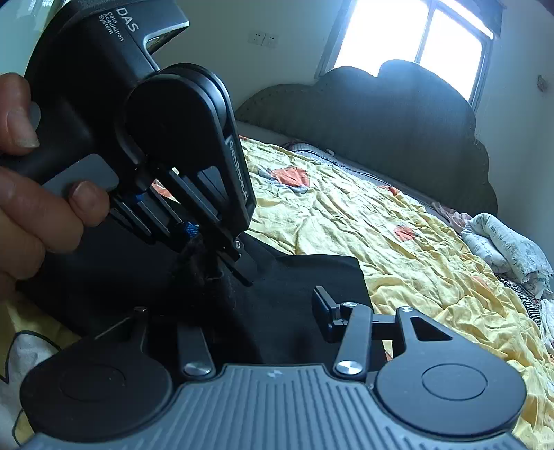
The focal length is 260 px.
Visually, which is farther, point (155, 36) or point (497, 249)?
point (497, 249)

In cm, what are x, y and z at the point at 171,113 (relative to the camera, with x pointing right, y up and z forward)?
(-3.7, 4.2, 8.1)

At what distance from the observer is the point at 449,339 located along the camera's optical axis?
0.207 feet

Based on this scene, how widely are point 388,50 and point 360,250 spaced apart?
1.589 meters

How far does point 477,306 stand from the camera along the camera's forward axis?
0.275m

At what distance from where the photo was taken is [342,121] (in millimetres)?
1368

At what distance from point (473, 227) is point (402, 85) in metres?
0.976

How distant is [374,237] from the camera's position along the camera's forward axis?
38.9cm

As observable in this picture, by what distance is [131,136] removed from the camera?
0.089 metres

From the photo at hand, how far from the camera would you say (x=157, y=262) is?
0.551ft

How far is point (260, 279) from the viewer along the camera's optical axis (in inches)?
8.28

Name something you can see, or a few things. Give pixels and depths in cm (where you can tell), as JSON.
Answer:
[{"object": "bright window", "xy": [409, 38]}, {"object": "pants", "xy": [294, 298], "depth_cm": 20.1}, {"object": "dark padded headboard", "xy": [398, 114], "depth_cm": 131.1}, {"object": "crumpled white printed cloth", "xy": [506, 242]}]

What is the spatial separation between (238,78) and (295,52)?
0.376 m

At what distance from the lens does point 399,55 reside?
4.026 feet

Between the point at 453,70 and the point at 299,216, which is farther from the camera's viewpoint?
the point at 453,70

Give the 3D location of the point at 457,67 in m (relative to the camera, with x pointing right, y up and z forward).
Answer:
(1.272, 1.136, 1.181)

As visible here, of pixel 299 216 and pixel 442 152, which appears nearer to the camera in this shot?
pixel 299 216

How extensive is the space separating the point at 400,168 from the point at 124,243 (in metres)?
1.609
